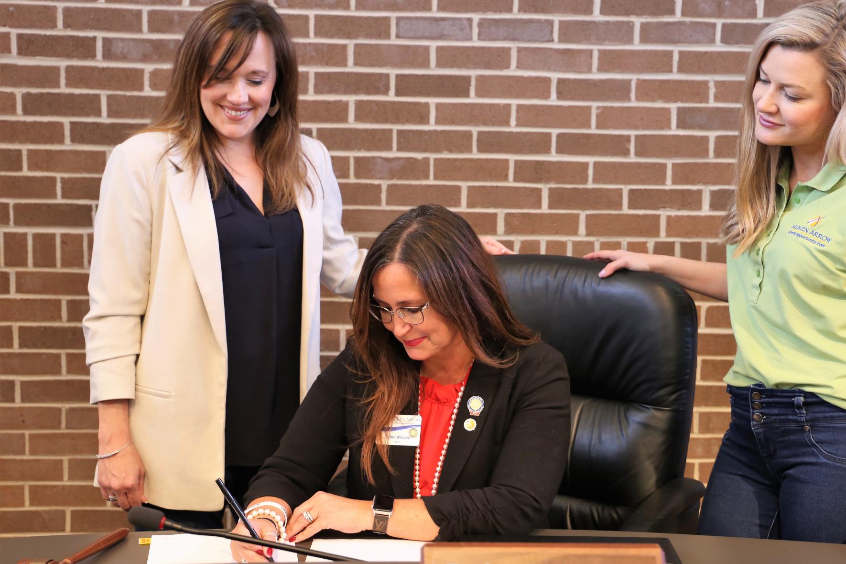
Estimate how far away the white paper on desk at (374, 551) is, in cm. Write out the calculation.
Opposite edges: (310, 548), (422, 548)
Actual size across the line of sight ≈ 17.2 cm
Size in the image = 422 - 310 = 112 px
Focal length ≈ 830 px
Depth = focal length * actual size / size in the image = 830 * 17.2 / 112 = 127.5 cm
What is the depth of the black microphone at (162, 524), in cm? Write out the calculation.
Opposite edges: (132, 507), (351, 561)
Actual size across the line of sight ≈ 33.1 cm
Size in the image = sqrt((351 - 132)^2 + (561 - 507)^2) = 226 px
Depth = focal length * actual size / size in the image = 830 * 33.1 / 226 = 121.6 cm
